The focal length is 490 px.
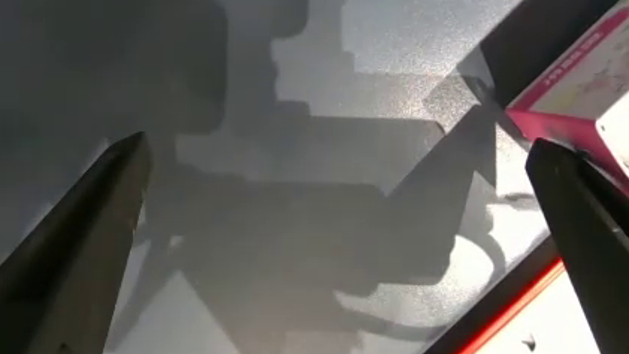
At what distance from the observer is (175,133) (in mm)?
158

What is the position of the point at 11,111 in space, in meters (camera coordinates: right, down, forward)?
(-0.101, -0.022, 0.160)

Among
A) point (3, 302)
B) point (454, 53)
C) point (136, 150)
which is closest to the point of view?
point (3, 302)

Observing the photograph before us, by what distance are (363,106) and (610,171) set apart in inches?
2.76

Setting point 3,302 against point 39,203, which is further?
point 39,203

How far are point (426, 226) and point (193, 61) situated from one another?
0.297 feet

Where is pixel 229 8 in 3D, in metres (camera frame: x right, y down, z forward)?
(-0.026, -0.052, 0.150)

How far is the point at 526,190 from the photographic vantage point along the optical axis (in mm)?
156

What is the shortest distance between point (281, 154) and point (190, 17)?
51mm

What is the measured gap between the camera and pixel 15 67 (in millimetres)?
158

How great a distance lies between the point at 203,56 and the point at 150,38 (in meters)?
0.02

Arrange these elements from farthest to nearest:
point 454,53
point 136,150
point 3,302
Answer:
point 454,53 > point 136,150 > point 3,302

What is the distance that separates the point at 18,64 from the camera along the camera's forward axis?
0.16 m

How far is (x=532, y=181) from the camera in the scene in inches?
5.15

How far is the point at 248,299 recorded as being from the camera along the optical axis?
0.542 ft

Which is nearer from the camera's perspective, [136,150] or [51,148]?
[136,150]

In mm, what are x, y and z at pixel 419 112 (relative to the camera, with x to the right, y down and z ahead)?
(32, -20, 152)

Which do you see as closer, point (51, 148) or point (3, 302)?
point (3, 302)

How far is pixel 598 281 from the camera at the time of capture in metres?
0.10

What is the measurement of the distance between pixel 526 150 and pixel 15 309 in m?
0.14

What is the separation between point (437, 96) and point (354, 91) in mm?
25

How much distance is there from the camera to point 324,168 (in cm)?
15.6

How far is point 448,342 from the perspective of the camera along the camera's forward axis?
165 millimetres
